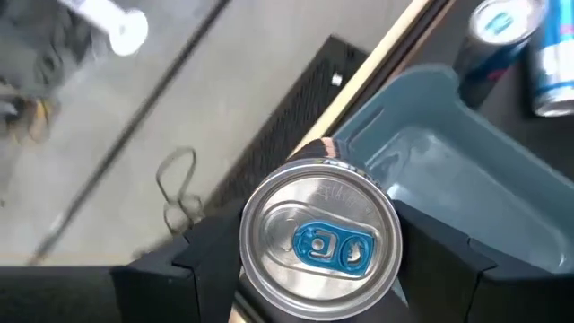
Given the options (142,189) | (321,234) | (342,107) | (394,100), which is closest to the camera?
(321,234)

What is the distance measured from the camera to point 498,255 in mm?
65

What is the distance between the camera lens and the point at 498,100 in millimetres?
372

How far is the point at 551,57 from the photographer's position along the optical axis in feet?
1.076

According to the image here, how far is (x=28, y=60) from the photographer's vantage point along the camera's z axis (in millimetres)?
2170

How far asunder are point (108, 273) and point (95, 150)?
2071mm

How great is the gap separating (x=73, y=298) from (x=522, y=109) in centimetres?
46.4

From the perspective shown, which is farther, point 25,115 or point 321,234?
point 25,115

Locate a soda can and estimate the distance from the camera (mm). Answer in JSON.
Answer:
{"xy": [321, 240], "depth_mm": 87}

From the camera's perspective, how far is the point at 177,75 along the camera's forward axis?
65.83 inches

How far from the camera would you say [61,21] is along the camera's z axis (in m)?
2.077

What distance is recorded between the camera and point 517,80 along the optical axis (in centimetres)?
37.0

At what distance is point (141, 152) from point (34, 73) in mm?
1297

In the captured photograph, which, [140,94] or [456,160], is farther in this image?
[140,94]

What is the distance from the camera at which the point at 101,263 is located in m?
1.548

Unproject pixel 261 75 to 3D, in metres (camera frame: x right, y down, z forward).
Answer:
(-0.145, -0.454, 1.488)

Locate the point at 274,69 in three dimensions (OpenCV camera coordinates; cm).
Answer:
(-7.5, -48.1, 147.0)

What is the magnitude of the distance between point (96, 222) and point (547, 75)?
1944 mm
